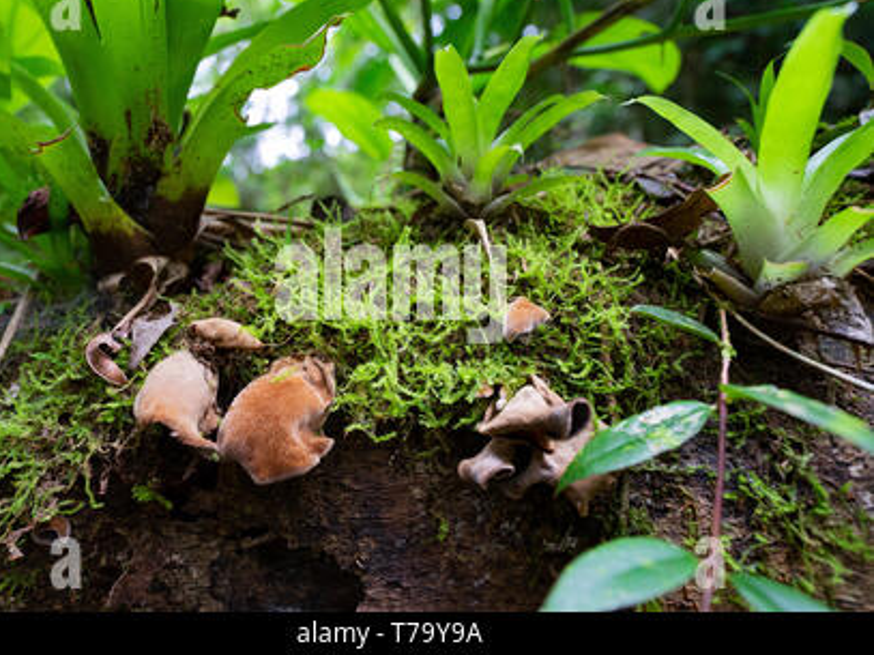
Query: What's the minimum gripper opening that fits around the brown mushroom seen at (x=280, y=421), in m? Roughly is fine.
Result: roughly 0.05 meters
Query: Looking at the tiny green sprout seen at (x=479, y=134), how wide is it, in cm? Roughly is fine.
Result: roughly 10 centimeters
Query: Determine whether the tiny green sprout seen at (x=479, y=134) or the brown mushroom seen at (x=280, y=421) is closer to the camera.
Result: the brown mushroom
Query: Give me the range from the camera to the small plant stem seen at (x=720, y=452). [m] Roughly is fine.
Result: roughly 0.25 meters
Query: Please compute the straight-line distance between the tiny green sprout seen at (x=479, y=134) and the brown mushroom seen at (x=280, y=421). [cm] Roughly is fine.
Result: roughly 19 centimeters
